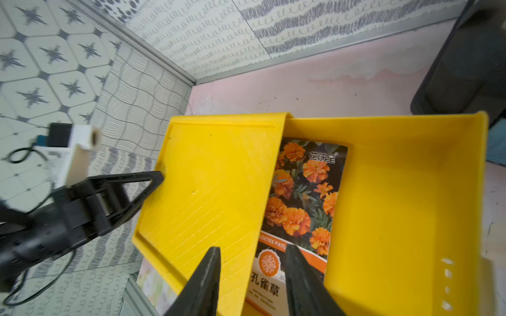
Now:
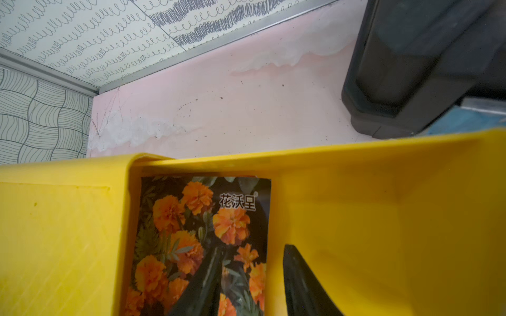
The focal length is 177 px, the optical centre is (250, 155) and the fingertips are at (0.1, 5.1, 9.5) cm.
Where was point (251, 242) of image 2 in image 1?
[328, 181]
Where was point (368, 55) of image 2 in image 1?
[437, 76]
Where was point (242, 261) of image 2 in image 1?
[319, 192]
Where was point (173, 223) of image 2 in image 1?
[277, 164]
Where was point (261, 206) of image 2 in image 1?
[339, 161]
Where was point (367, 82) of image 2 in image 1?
[433, 96]
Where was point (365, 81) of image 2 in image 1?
[432, 95]
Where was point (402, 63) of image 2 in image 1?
[461, 84]
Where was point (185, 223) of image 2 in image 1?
[283, 165]
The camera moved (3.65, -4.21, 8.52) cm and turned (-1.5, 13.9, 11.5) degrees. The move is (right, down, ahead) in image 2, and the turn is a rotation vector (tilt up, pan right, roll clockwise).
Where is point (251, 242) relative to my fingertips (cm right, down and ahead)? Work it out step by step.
Match in image 1: (328, 181)
Lens distortion: small
With the camera's turn undone = (328, 181) rotated by (1.5, -13.9, -11.5) degrees = (284, 164)
Parallax in y = 164 − 242 = -78 px
Pixels from centre = 164 − 155 = 9 px
Depth = (focal length × move down − pixels from centre × move ahead) ÷ parallax = (177 × (-4.21) − 9 × 8.52) ÷ (-78) = (-745.17 − 76.68) ÷ (-78) = -821.85 ÷ (-78) = 10.5 cm
Right of the camera ≈ 0.1 cm
Down from the camera ≈ 4.8 cm
Offset = (right, down, depth) − fingertips = (0.1, 4.8, 10.5) − (0.1, 5.1, 9.5) = (0.0, -0.3, 1.0) cm
Between the fingers? maybe
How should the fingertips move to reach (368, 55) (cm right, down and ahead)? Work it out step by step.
Match in image 1: (437, 76)
Lens distortion: small
With the camera's turn undone = (437, 76) rotated by (1.5, -13.9, -11.5) degrees = (350, 59)
Parallax in x = 350 − 368 = -18 px
Pixels from centre = 350 − 250 = 100 px
Depth = (focal length × move right − pixels from centre × move ahead) ÷ parallax = (177 × 3.65 − 100 × 8.52) ÷ (-18) = (646.05 − 852) ÷ (-18) = -205.95 ÷ (-18) = 11.4 cm
Right of the camera ≈ 7.6 cm
Down from the camera ≈ -6.0 cm
Offset = (right, down, depth) − fingertips = (7.6, -6.0, 11.4) − (0.1, 5.1, 9.5) = (7.5, -11.1, 1.9) cm
Between the fingers? no
